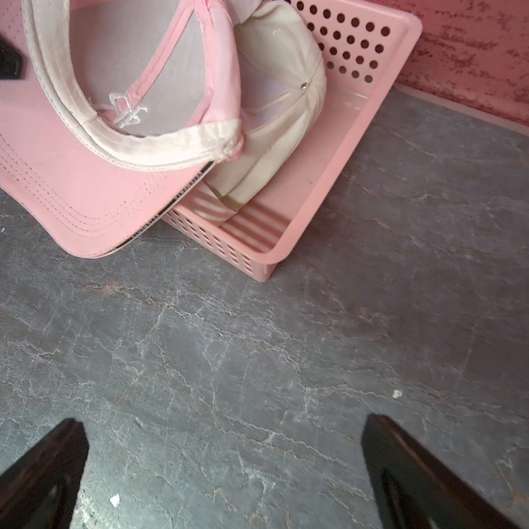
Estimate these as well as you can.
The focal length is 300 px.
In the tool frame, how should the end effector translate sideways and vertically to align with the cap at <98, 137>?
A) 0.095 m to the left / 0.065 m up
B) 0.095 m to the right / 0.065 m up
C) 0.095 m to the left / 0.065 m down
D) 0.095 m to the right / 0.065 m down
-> A
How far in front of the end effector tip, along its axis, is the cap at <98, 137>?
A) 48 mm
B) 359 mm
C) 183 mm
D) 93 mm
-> C
